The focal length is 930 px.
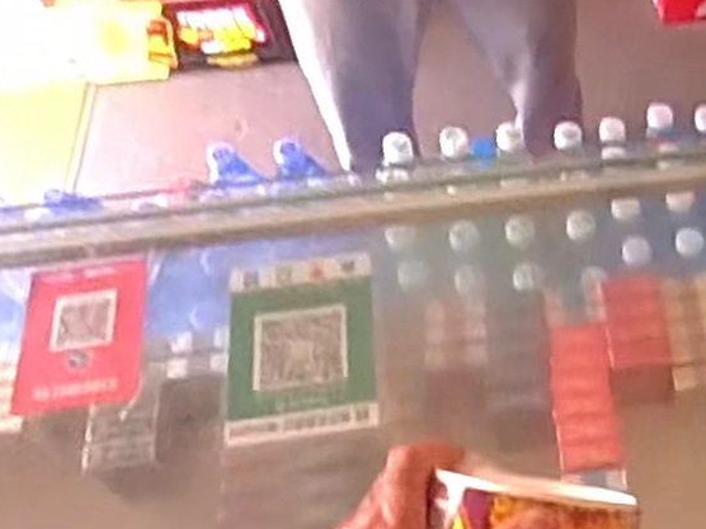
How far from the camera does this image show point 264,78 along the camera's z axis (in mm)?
2133

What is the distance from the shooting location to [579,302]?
2.721ft

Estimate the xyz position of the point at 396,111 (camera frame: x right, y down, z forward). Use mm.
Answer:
(71, -220, 1398)

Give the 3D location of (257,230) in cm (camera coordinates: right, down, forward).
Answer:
(-6.4, -2.4, 75.4)

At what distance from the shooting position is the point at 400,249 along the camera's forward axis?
3.457ft

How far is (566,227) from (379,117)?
43.9cm

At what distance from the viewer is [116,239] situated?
762mm

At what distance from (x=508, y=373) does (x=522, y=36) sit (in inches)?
25.14

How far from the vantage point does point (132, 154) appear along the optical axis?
86.99 inches

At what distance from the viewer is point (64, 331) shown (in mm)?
721

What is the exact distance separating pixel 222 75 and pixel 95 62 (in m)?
0.23

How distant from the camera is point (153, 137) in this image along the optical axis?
7.209 ft

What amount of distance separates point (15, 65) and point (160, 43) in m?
0.26

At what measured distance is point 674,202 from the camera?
3.321ft

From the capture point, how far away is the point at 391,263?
41.23 inches

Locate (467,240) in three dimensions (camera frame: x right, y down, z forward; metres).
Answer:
(0.129, -0.027, 1.041)
